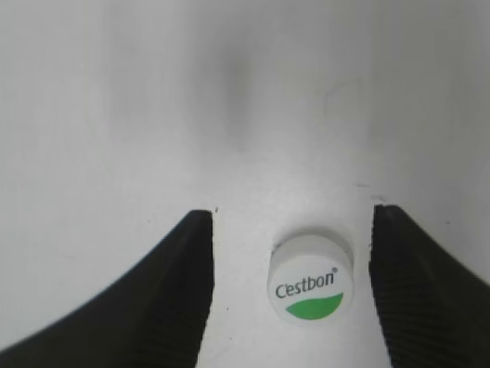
forward distance from the fingertips along the approach axis to the white cap seen at x=311, y=280 ... 2 centimeters
alignment offset from the gripper's centerline to the white cap seen at x=311, y=280 ... right 1 centimeter, then down 3 centimeters
